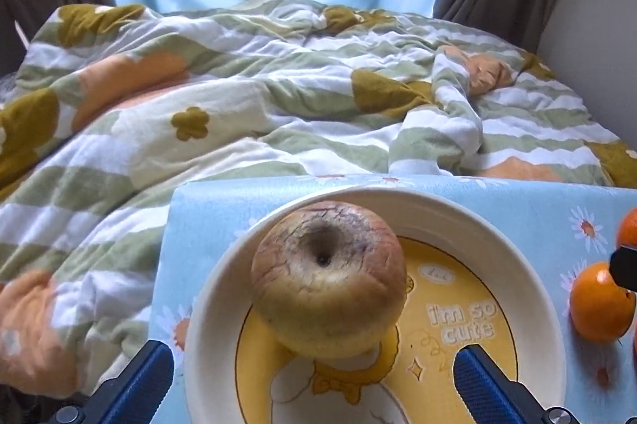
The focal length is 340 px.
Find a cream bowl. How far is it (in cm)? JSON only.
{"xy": [214, 329], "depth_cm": 15.6}
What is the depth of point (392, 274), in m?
0.134
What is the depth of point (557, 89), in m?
0.709
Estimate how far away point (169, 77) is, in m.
0.579
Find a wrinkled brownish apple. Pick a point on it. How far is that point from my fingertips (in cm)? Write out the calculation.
Where the fingertips would meet: at (314, 335), depth ≈ 13.1 cm
Wrinkled brownish apple: at (329, 283), depth ≈ 12.6 cm
Ahead = object depth − fingertip depth = 12.6 − 13.1 = -0.5 cm
Right of the fingertips ≈ 0.5 cm
Down from the fingertips ≈ -2.2 cm
Straight-line distance = √(ahead² + right² + down²) = √((-0.5)² + 0.5² + (-2.2)²) = 2.3 cm
